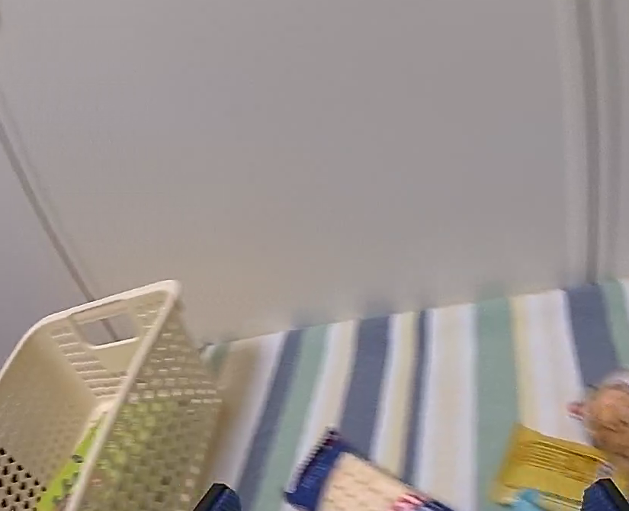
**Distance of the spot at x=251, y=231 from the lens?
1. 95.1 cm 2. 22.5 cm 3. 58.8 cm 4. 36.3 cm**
4. 36.3 cm

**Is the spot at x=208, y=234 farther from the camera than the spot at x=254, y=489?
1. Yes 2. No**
1. Yes

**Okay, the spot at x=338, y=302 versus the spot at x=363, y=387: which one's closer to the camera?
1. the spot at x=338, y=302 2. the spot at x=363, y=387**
2. the spot at x=363, y=387

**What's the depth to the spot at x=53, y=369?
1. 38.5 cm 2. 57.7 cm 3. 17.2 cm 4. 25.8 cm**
1. 38.5 cm

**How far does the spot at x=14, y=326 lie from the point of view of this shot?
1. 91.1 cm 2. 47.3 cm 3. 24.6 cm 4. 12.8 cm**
2. 47.3 cm

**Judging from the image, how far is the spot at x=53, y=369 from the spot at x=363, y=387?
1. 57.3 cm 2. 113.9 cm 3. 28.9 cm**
3. 28.9 cm

